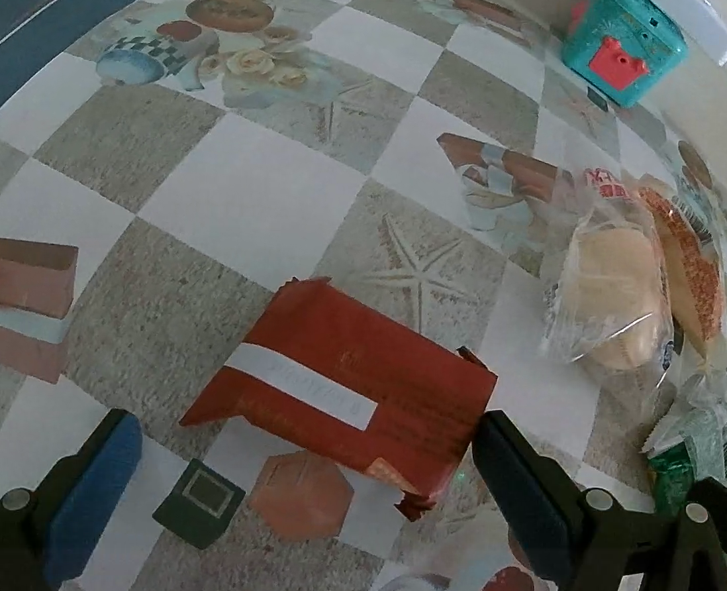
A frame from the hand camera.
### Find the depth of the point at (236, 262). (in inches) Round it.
5 in.

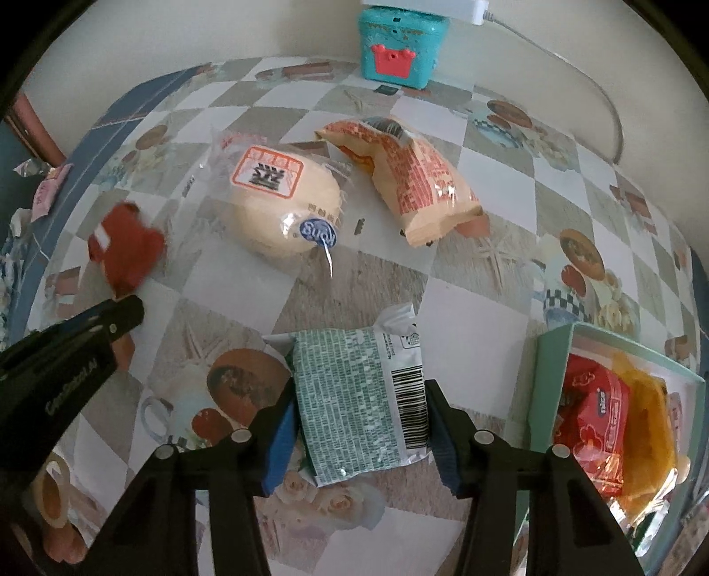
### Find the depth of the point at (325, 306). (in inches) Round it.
5 in.

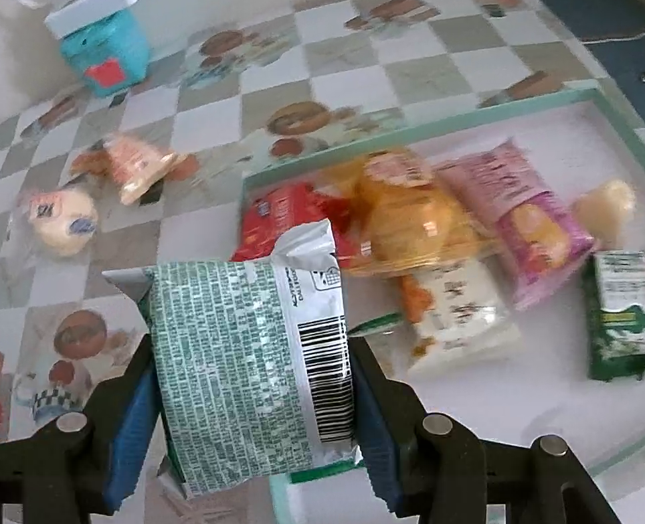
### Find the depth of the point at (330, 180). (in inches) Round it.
10 in.

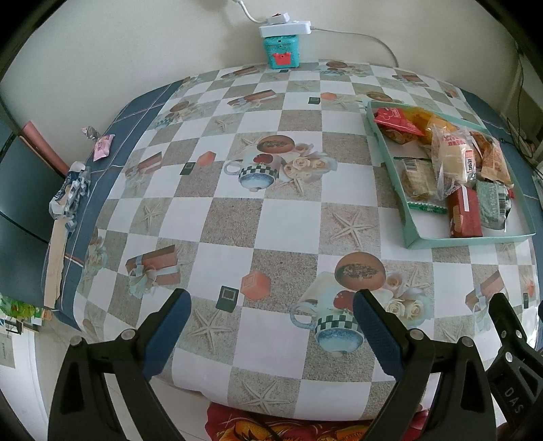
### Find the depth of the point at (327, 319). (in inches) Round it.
7 in.

